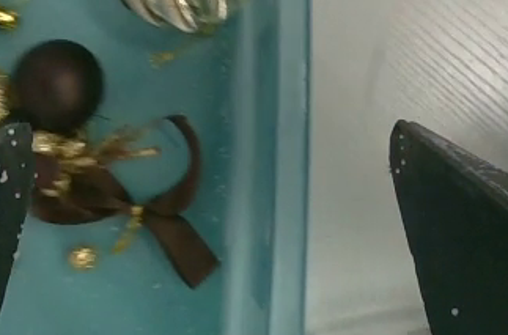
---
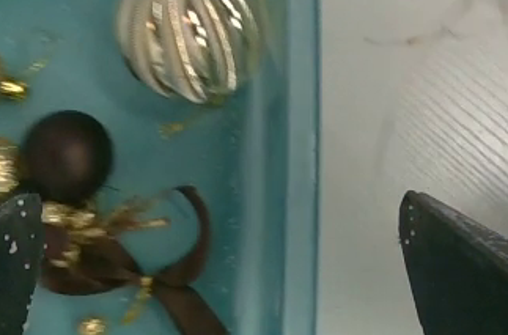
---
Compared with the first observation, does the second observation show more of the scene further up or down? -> up
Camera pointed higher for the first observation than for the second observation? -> no
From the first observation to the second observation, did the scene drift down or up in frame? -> down
